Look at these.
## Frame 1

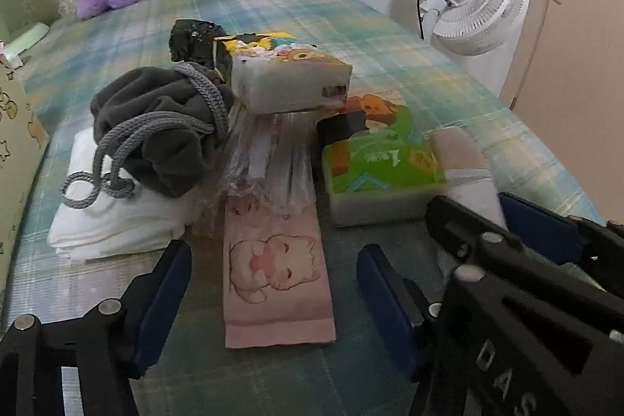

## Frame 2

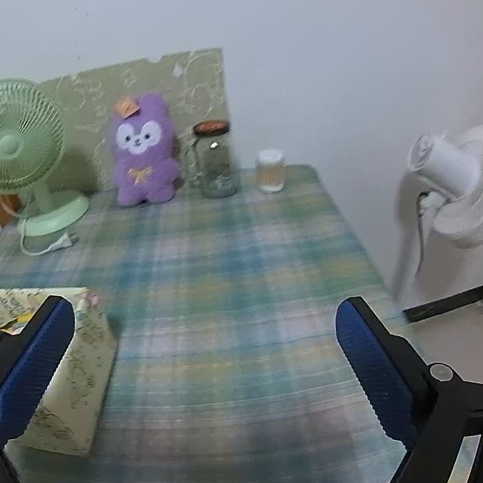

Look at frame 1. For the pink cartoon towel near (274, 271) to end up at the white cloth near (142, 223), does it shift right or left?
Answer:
left
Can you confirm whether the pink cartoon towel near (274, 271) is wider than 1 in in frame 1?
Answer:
yes
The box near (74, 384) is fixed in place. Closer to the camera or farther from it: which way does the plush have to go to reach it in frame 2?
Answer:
closer
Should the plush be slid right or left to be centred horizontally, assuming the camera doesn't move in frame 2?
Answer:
right
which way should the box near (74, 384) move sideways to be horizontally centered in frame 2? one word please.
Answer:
right
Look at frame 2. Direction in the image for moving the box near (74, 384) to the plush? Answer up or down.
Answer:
up
